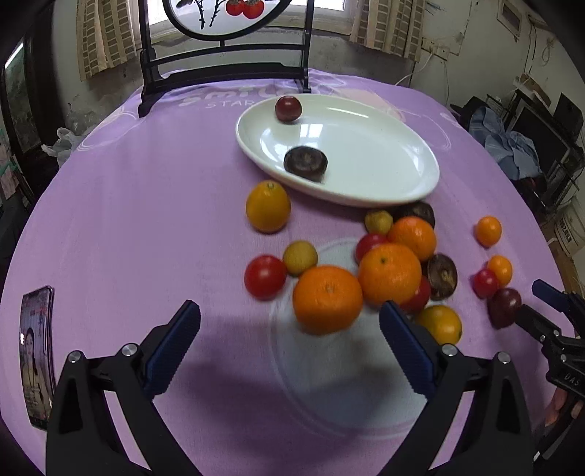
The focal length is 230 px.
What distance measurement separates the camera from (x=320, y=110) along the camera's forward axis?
0.314 metres

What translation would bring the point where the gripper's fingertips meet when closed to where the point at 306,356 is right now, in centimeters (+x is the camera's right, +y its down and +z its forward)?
(1.2, 4.3, 0.6)

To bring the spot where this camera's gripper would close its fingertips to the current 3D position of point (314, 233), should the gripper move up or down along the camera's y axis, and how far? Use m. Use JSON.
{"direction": "up", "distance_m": 0.041}

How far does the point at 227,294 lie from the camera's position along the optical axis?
0.522 ft

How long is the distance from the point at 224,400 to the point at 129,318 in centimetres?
9.6

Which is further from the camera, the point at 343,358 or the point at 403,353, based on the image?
the point at 343,358

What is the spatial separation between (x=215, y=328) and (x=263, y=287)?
47 mm

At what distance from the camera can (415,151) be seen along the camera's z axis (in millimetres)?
264

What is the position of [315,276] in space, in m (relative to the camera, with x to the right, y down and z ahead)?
(0.016, 0.022, 0.136)

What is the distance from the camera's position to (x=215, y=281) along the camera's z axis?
16.4 centimetres

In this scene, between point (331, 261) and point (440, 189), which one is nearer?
point (331, 261)

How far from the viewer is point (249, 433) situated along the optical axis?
10.3 cm

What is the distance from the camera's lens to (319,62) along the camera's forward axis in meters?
0.817

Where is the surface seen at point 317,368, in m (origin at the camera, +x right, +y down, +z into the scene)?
(0.019, 0.085, 0.132)

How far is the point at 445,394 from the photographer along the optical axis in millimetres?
43

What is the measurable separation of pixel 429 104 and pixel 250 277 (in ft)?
2.085

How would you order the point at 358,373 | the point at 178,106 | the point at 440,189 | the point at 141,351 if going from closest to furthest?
1. the point at 141,351
2. the point at 358,373
3. the point at 440,189
4. the point at 178,106

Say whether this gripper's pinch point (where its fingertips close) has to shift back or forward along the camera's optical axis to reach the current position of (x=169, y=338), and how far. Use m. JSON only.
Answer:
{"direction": "back", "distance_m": 0.054}

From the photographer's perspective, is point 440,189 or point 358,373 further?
point 440,189

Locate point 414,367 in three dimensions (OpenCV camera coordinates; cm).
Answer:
(5.0, 5.0, 6.9)

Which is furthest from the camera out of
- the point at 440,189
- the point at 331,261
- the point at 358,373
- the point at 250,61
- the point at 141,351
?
the point at 250,61

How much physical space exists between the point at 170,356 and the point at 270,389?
7.8 centimetres

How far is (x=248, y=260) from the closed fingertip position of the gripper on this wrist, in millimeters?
59

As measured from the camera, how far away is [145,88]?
323 mm

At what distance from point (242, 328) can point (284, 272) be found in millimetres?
49

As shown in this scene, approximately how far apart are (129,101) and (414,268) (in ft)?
2.118

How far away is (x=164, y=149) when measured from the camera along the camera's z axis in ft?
0.838
